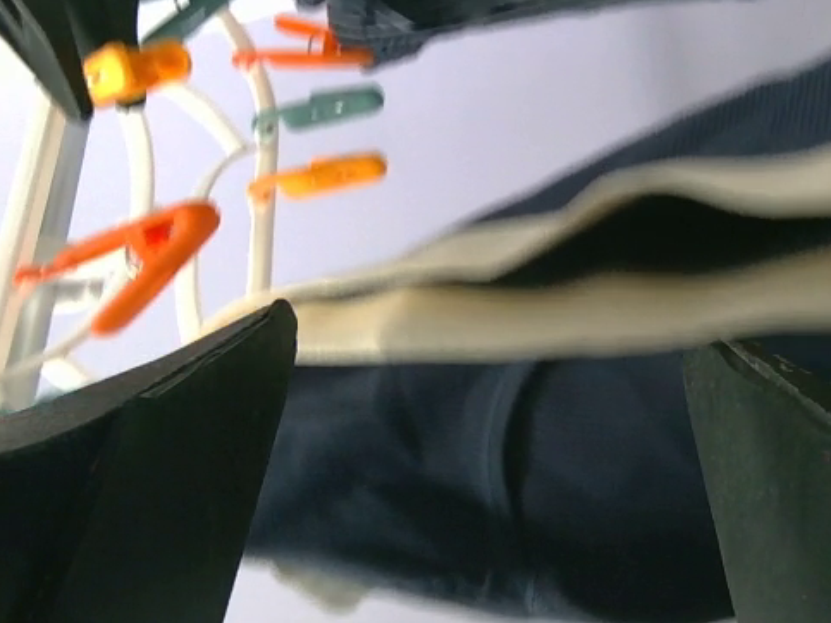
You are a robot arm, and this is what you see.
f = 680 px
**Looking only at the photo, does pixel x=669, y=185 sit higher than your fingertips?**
Yes.

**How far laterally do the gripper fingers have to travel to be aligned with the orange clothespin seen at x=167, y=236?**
11.3 cm to the left.

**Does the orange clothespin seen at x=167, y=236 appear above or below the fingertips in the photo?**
Above.

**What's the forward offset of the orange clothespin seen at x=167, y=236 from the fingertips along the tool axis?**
6.5 cm.

